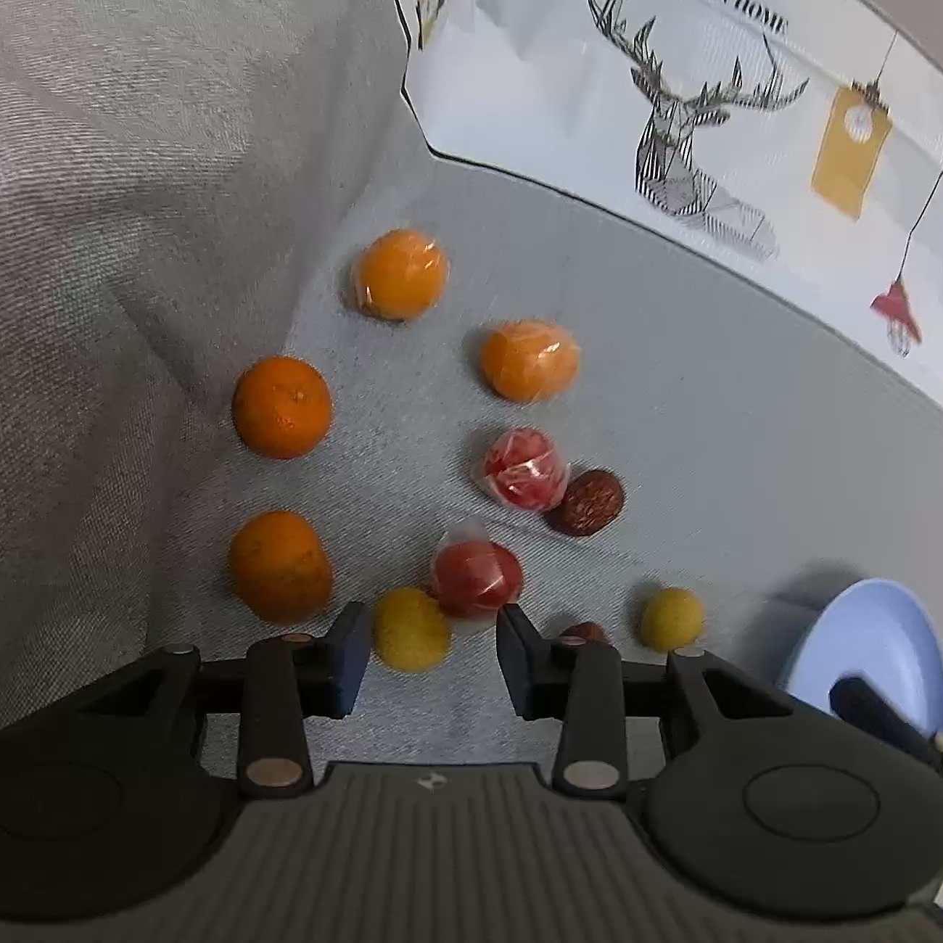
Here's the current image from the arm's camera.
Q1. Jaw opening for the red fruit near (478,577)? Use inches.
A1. Approx. 1.2 inches.

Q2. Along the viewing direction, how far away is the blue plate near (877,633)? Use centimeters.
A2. Approx. 22.4 centimeters.

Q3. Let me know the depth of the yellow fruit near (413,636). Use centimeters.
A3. Approx. 17.0 centimeters.

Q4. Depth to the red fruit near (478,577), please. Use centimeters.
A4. Approx. 17.7 centimeters.

